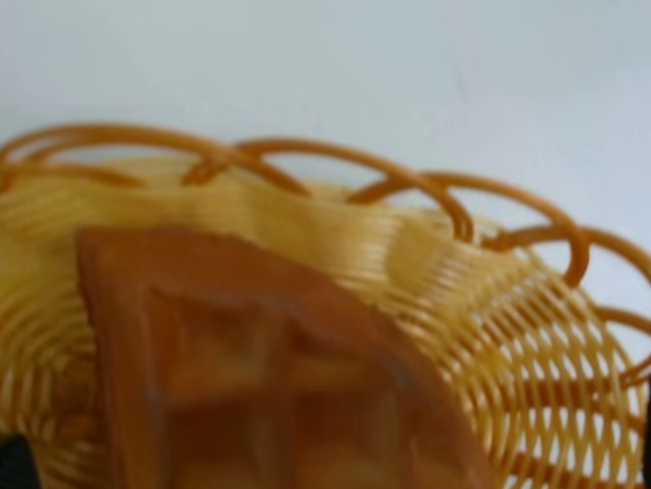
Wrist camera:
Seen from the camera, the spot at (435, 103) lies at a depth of 167 mm.
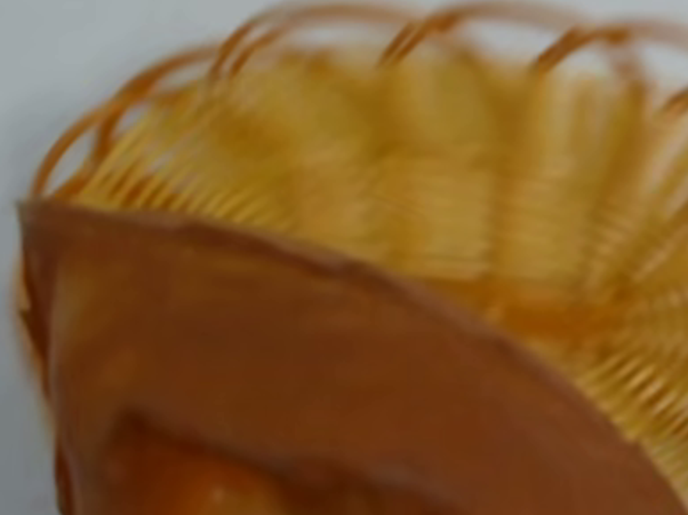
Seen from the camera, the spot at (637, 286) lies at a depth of 254 mm.
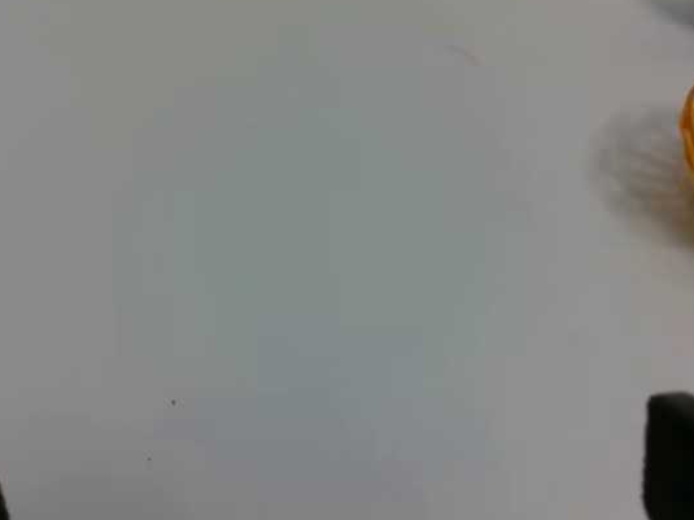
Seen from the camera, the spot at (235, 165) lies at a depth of 467 mm.
